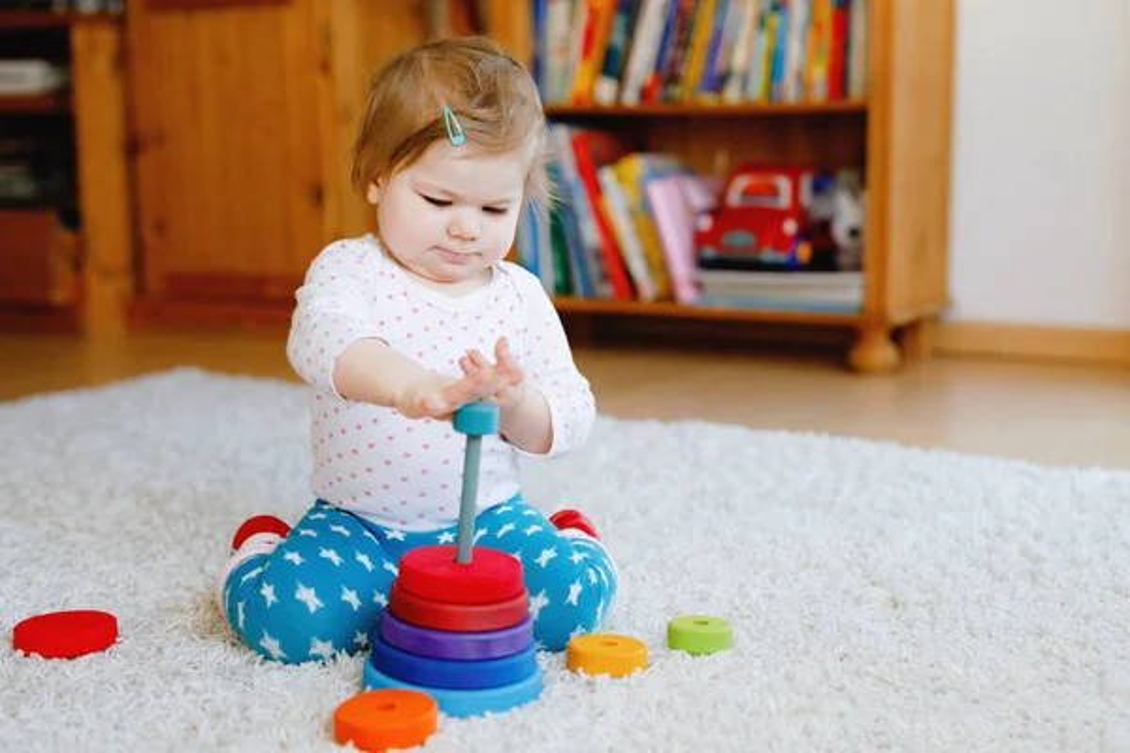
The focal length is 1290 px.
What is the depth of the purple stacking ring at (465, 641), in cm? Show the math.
Opposite edges: (379, 633), (533, 639)
True size ≈ 10.0 cm
Size in the image = √((533 − 379)² + (639 − 633)²) = 154 px
Depth = focal length × true size / size in the image = 1290 × 10.0 / 154 = 83.8 cm
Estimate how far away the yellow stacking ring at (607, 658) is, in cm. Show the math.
Opposite edges: (566, 655), (648, 655)
True size ≈ 5.6 cm
Size in the image = 648 − 566 = 82 px
Depth = focal length × true size / size in the image = 1290 × 5.6 / 82 = 88.1 cm
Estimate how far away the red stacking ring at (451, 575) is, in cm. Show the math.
Opposite edges: (394, 582), (525, 588)
True size ≈ 8.6 cm
Size in the image = √((525 − 394)² + (588 − 582)²) = 131 px
Depth = focal length × true size / size in the image = 1290 × 8.6 / 131 = 84.7 cm
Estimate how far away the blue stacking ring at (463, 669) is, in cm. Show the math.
Opposite edges: (368, 660), (537, 665)
True size ≈ 10.9 cm
Size in the image = √((537 − 368)² + (665 − 660)²) = 169 px
Depth = focal length × true size / size in the image = 1290 × 10.9 / 169 = 83.2 cm
